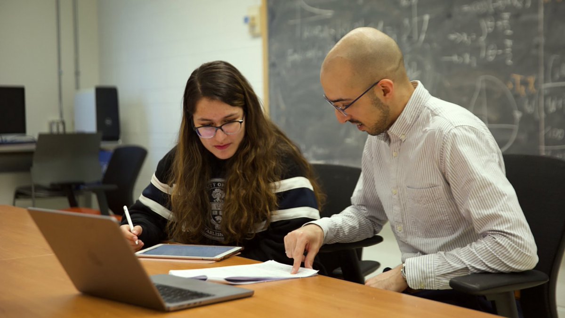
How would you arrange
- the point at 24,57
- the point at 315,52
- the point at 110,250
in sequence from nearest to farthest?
1. the point at 110,250
2. the point at 315,52
3. the point at 24,57

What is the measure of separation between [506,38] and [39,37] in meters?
4.44

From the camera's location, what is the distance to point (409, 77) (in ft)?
10.8

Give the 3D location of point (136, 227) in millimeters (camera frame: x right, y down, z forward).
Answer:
(-425, 199, 1683)

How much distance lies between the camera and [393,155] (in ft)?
5.21

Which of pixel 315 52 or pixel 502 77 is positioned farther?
pixel 315 52

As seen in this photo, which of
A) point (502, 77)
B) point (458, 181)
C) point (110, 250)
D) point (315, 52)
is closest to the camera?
point (110, 250)

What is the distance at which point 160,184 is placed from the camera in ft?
6.23

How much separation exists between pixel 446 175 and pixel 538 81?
163 centimetres

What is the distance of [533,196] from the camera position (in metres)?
1.50

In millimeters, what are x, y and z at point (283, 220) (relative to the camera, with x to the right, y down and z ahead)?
(3, 178, 1687)

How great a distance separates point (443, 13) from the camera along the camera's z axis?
3.10m

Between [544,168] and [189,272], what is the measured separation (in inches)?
37.3

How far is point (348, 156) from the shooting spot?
3.67 m

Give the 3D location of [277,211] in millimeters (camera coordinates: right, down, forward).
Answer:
(-15, 154, 1701)

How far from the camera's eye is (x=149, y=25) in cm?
530

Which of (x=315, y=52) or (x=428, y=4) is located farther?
(x=315, y=52)

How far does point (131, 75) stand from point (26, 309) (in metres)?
4.77

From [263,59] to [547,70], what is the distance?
6.59ft

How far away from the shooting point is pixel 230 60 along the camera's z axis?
14.8 feet

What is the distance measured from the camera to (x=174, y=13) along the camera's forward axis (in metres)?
5.02

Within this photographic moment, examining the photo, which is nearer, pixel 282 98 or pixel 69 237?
pixel 69 237

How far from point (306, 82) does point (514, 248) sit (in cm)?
274
